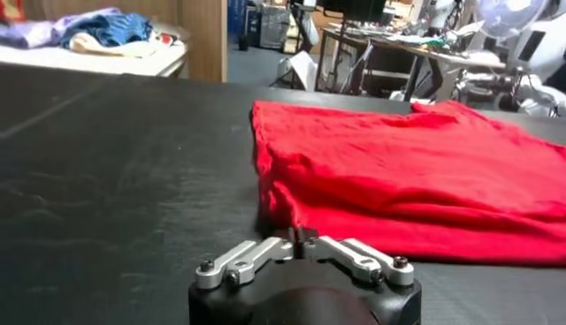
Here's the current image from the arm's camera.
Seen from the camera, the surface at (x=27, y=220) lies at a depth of 20.9 cm.
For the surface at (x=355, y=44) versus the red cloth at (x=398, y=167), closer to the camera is the red cloth at (x=398, y=167).
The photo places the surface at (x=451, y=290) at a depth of 20.2 cm.
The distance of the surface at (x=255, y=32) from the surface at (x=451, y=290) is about 676.7 cm.
